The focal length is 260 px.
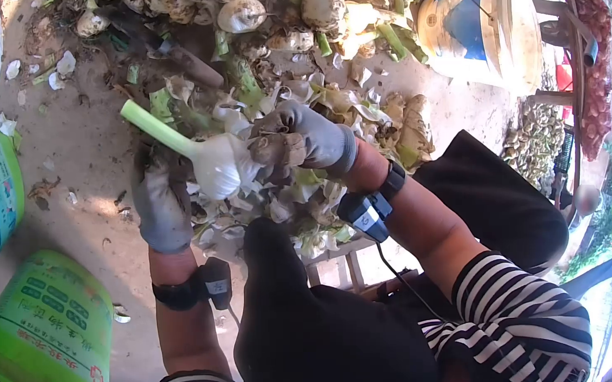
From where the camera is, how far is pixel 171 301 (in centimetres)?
25.8

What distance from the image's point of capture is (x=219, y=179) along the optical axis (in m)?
0.23

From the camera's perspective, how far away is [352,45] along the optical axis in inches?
14.22

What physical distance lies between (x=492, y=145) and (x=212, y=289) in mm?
1085

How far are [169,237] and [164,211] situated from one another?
32mm

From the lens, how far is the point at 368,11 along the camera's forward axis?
30.5 cm

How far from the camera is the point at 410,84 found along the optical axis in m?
0.53

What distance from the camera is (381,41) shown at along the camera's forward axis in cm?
39.9

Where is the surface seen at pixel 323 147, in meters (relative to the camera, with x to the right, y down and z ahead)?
(0.017, -0.040, 0.238)

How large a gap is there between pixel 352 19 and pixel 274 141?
0.809 ft

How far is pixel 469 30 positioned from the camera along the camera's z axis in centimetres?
35.6

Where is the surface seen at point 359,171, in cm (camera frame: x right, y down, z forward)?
(6.0, -2.1, 28.3)

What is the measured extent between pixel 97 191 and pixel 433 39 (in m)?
0.76

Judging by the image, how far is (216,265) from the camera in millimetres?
284

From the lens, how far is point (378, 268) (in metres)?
0.75

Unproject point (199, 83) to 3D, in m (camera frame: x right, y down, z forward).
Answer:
(-0.163, -0.162, 0.343)
